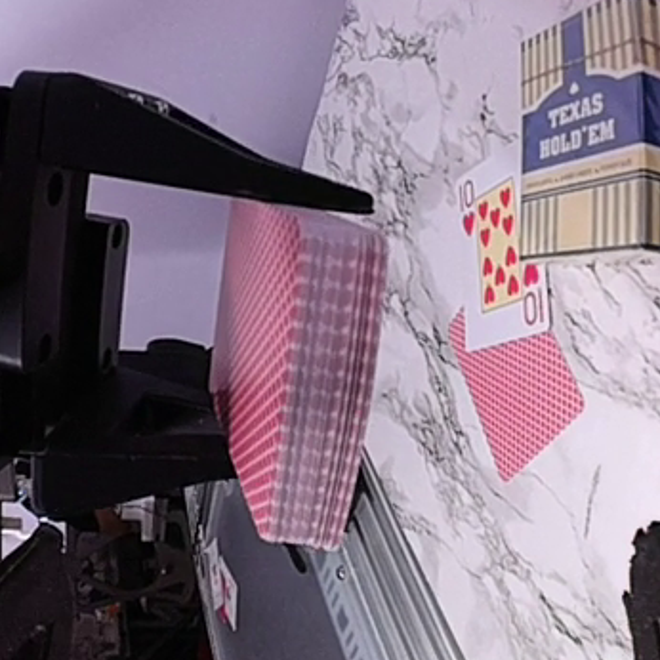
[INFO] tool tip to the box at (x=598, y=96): 177 millimeters
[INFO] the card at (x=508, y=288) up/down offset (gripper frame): down 53 millimeters
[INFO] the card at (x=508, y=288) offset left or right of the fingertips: right 70 millimeters
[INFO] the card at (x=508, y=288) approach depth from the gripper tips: 183 millimeters
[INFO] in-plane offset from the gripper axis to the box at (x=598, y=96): right 86 millimeters / up 41 millimeters
